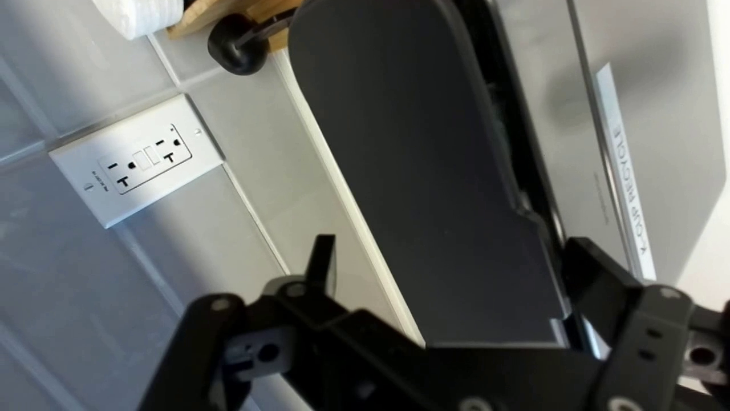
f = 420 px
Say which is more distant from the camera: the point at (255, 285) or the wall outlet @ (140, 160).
the point at (255, 285)

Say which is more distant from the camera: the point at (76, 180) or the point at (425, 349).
the point at (76, 180)

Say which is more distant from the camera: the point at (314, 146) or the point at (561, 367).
the point at (314, 146)

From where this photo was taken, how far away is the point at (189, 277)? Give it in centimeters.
38.7cm

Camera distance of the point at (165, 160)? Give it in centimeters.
36.2cm

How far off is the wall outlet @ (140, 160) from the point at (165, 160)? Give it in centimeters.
1.9cm

